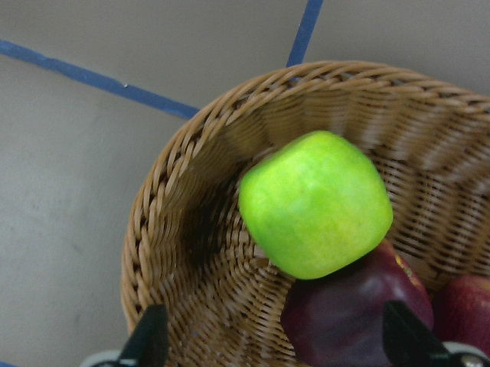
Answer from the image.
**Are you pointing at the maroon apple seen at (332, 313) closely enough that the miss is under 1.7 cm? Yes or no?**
No.

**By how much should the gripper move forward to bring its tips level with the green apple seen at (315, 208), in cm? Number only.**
2.3

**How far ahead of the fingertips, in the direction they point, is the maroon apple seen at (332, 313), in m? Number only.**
0.030

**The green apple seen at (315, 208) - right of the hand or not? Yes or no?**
Yes.

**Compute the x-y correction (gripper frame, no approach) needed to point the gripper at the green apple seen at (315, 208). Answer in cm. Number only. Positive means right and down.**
2.3, -4.3

